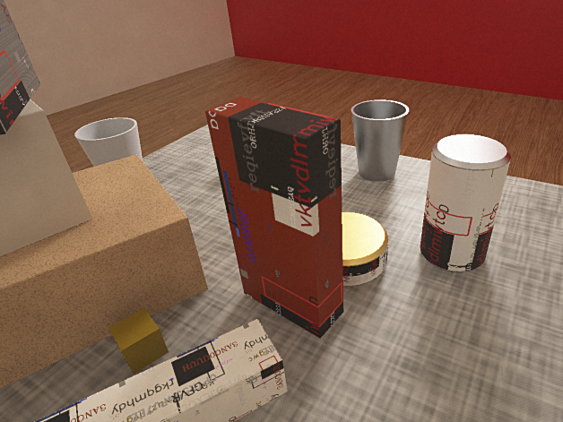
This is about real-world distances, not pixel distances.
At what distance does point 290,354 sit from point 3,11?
34.9 cm

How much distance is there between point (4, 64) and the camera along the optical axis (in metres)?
0.299

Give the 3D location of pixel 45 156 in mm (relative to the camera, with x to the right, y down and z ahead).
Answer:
(-179, -42, 322)

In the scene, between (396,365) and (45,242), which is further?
(45,242)

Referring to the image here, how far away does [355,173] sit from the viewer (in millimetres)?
565

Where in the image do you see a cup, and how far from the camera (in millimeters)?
(112,144), 548 millimeters

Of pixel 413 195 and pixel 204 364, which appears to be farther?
pixel 413 195

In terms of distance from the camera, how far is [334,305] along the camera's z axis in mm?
336

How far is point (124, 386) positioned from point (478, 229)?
30.9 centimetres

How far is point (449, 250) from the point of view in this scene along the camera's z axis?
36.5 cm

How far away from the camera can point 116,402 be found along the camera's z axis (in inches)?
10.47

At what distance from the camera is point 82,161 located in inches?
99.28

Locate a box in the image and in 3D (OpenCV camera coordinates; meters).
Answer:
(9, 185), at (-0.200, -0.019, 0.315)

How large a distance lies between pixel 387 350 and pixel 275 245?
0.126 m

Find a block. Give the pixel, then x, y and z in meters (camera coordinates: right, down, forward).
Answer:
(139, 340), at (-0.109, 0.101, 0.320)

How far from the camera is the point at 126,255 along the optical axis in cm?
33.9

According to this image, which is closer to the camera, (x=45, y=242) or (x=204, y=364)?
(x=204, y=364)

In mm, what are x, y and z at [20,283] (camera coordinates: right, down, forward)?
(-186, 53, 305)

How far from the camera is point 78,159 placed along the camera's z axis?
2561 mm

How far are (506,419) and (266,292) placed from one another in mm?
207
